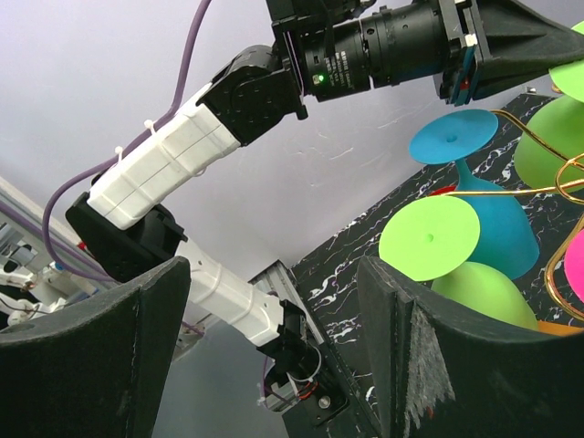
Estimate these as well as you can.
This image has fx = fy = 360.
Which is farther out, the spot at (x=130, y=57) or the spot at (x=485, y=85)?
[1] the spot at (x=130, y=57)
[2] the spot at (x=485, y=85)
1
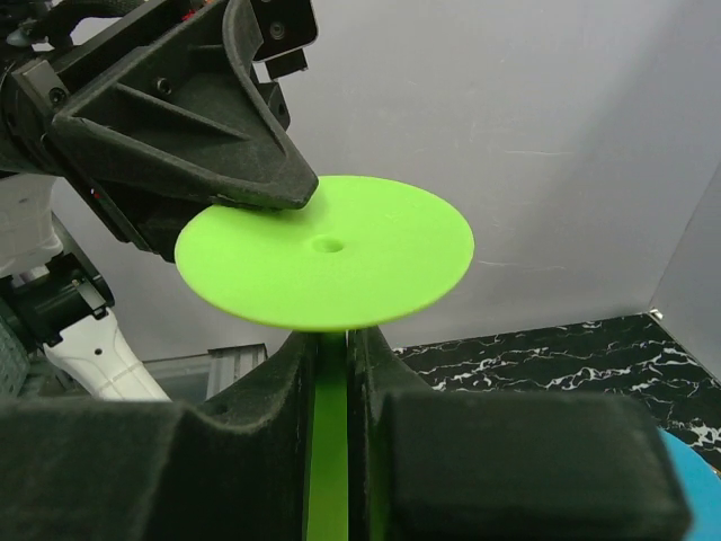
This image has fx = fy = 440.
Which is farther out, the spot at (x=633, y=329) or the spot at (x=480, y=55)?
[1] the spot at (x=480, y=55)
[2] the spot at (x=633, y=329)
2
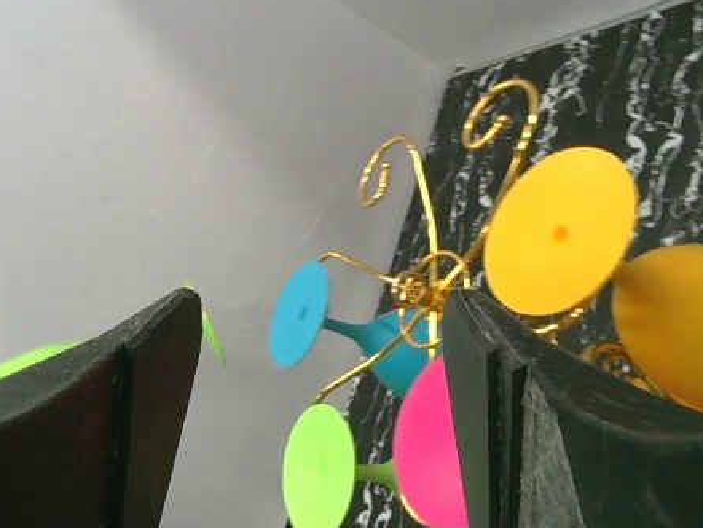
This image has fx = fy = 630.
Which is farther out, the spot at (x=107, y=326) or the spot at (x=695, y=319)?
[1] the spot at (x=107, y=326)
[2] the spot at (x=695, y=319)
1
